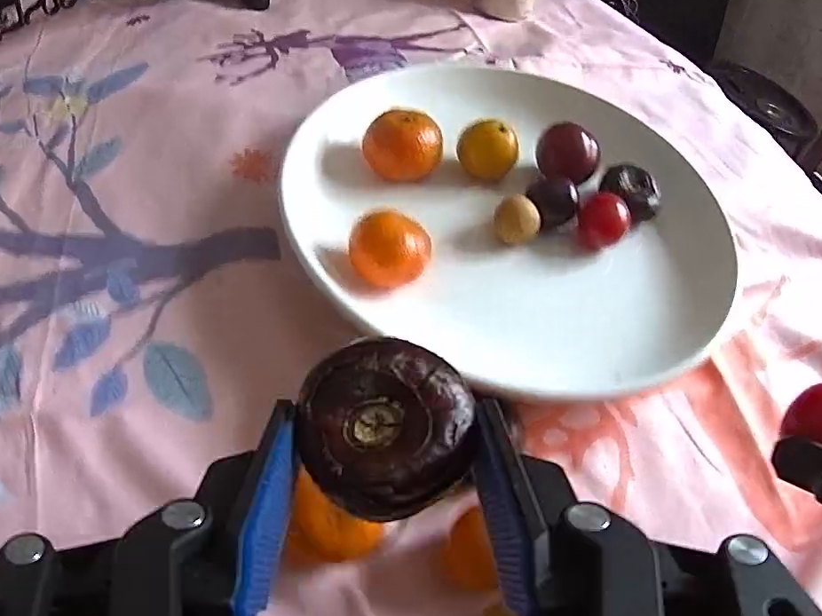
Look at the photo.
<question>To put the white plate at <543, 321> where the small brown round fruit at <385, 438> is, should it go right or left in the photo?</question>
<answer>Left.</answer>
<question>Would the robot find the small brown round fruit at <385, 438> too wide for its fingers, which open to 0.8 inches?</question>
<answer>Yep.</answer>
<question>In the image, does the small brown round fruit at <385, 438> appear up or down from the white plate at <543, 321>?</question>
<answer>Down.</answer>
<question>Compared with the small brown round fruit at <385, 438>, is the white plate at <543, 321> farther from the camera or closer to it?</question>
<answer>Farther.</answer>
